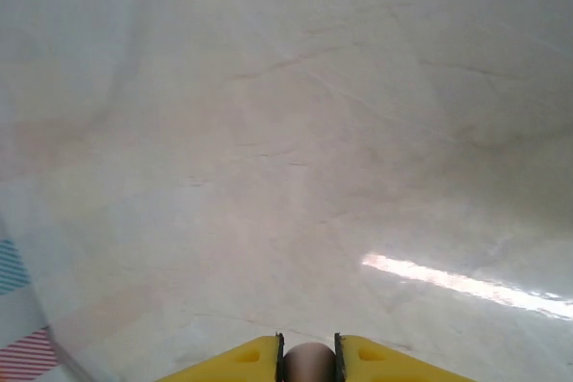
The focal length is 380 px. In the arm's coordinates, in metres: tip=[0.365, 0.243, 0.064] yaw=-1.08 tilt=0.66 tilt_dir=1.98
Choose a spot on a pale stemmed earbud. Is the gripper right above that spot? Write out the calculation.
Pale stemmed earbud: pixel (308, 381)
Where the gripper would land: (403, 264)
Offset right in the image ≈ 0.006 m (measured in the arm's xy plane; from this camera angle, the point appears left of the landing spot)
Offset up in the image ≈ 0.003 m
Image right, in the arm's axes = (cos(yaw), sin(yaw)) = (cos(-1.08), sin(-1.08)) = (0.471, -0.882)
Image up, in the arm's axes = (-sin(yaw), cos(yaw)) = (0.882, 0.471)
Move = offset right * image right + offset up * image up = 0.006 * (0.471, -0.882) + 0.003 * (0.882, 0.471) = (0.005, -0.004) m
Goal = tip + move = (0.365, 0.243) + (0.005, -0.004) = (0.370, 0.239) m
Length of the move = sqrt(0.005^2 + (-0.004)^2) = 0.006 m
Lined up (within 0.02 m)? 0.006 < 0.02, so yes
